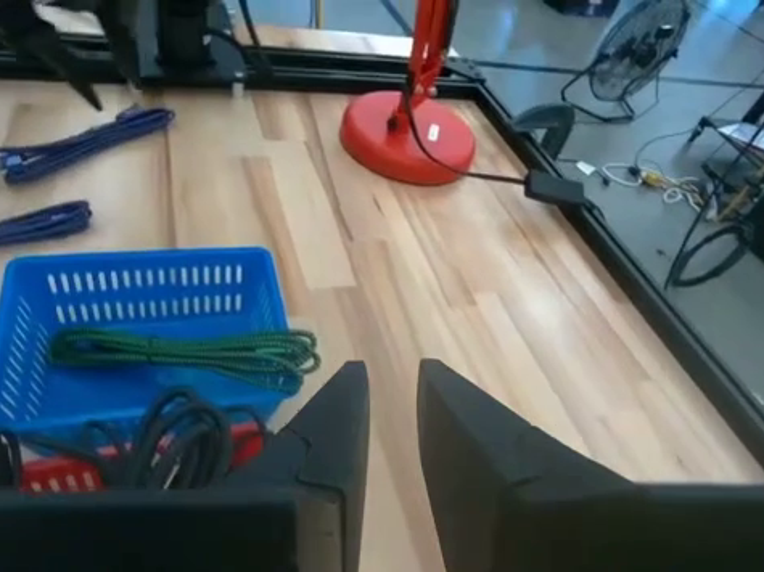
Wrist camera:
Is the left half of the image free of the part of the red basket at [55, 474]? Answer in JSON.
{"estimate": "no"}
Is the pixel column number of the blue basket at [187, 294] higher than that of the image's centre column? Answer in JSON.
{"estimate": "no"}
